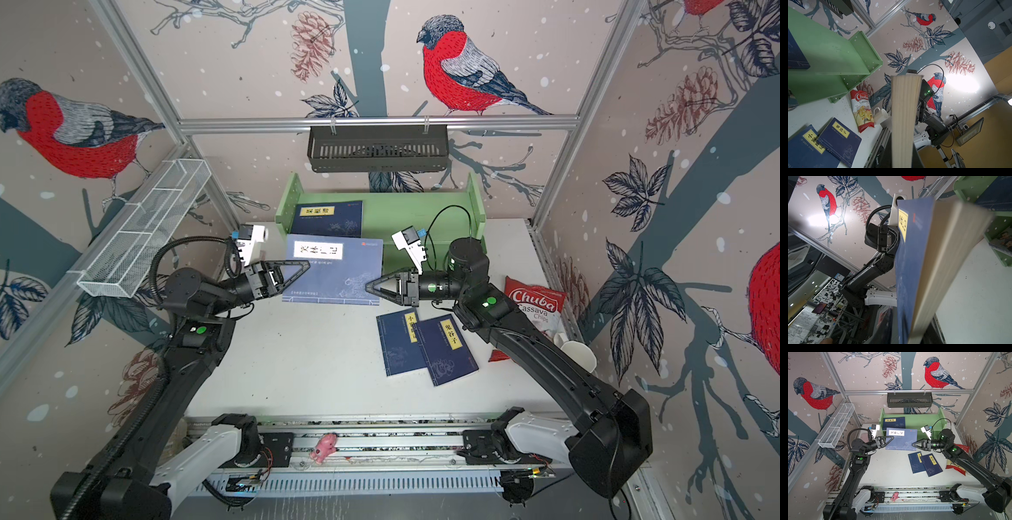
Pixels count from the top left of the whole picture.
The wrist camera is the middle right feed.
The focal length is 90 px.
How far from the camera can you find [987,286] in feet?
1.163

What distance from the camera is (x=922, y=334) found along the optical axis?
0.063 m

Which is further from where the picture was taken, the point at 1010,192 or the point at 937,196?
the point at 937,196

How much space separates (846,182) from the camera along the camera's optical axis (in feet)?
1.829

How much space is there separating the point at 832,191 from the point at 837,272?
576 mm

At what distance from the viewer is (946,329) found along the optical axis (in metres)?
0.388

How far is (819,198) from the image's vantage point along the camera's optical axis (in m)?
0.590

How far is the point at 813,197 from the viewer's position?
586 millimetres

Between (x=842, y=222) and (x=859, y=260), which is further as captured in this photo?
(x=859, y=260)

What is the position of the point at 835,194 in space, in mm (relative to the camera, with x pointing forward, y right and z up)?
(581, -382, 367)

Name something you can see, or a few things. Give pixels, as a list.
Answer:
- cover (916, 263)

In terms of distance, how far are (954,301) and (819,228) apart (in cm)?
90.2

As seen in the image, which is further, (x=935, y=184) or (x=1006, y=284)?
(x=935, y=184)

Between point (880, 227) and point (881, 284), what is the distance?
26.57 inches

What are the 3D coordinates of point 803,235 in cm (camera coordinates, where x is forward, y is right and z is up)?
(65.1, -62.4, 14.7)

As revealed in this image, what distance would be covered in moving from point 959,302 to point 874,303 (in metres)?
0.384

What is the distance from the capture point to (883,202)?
0.600 m

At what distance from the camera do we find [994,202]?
0.624 feet
